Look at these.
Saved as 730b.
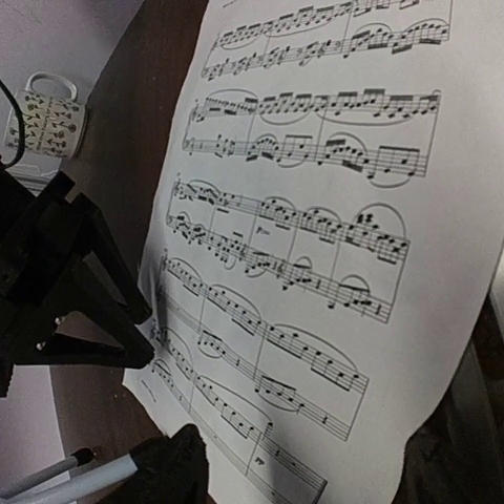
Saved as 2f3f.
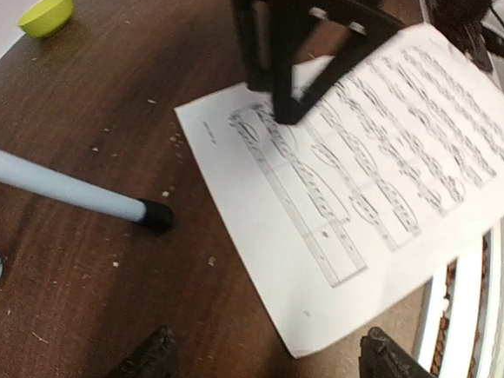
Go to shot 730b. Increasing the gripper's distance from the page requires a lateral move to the left.
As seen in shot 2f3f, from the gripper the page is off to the right.
